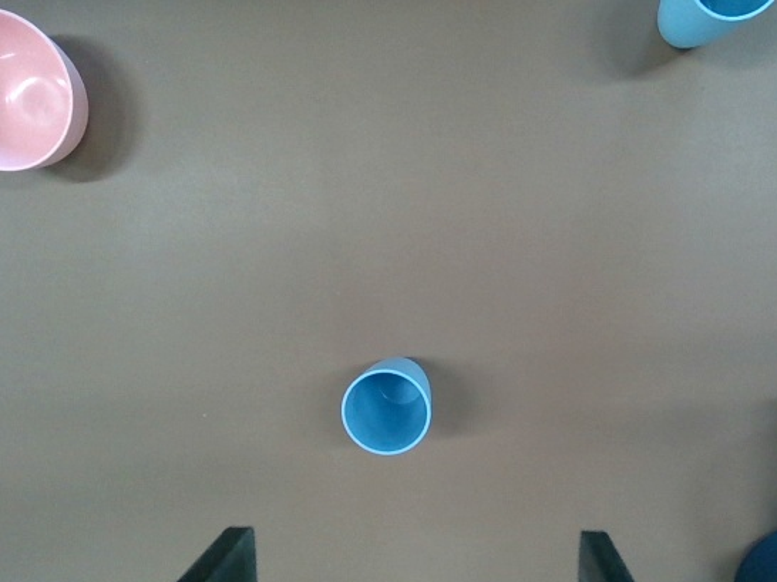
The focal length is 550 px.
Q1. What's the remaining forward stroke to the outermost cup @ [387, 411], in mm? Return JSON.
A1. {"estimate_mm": 403}

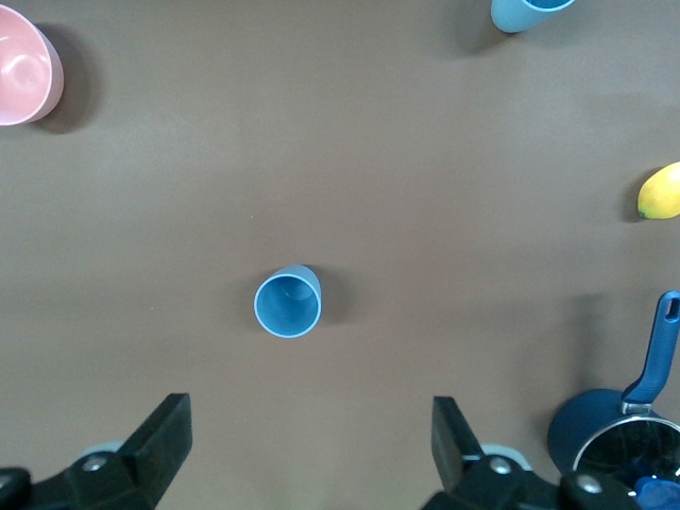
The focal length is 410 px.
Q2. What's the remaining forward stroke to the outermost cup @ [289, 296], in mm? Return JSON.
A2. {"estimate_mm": 420}

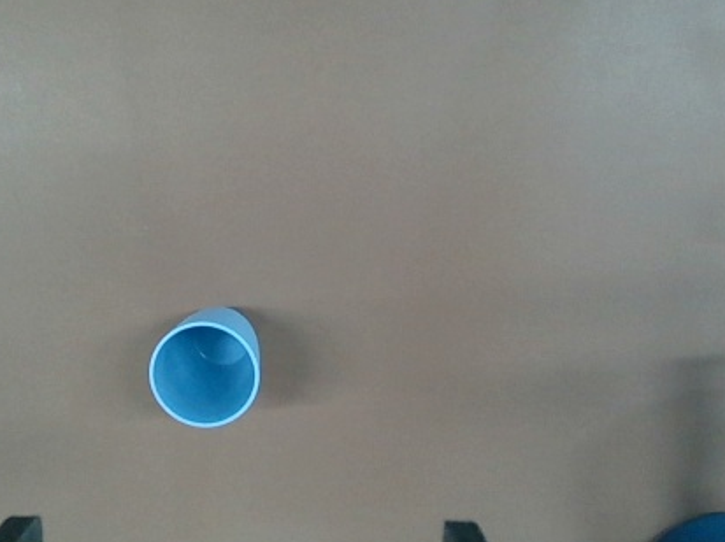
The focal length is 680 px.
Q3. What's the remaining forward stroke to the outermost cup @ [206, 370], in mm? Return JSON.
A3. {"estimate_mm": 409}

